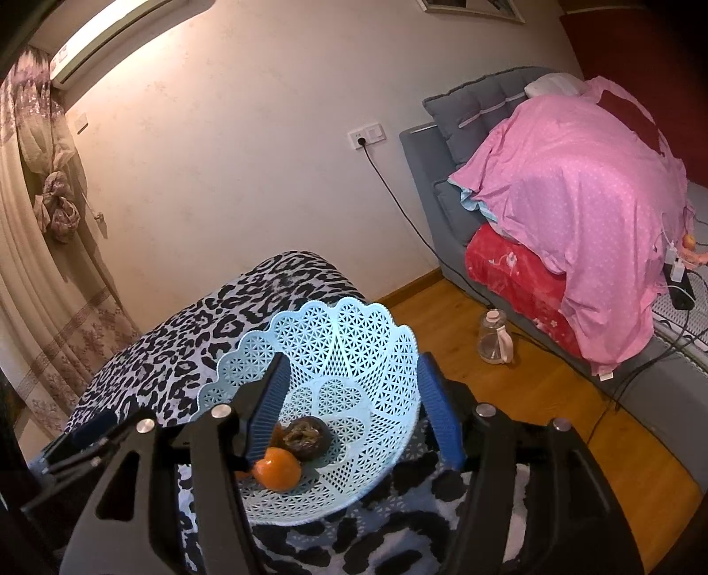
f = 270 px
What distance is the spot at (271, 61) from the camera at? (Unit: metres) About 0.894 metres
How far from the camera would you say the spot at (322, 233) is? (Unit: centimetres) About 128.8 centimetres
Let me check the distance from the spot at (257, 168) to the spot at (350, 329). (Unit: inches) About 43.1 inches
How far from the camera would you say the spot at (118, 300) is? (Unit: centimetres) About 106.5 centimetres
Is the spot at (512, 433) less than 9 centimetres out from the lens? Yes
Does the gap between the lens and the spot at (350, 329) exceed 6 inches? Yes
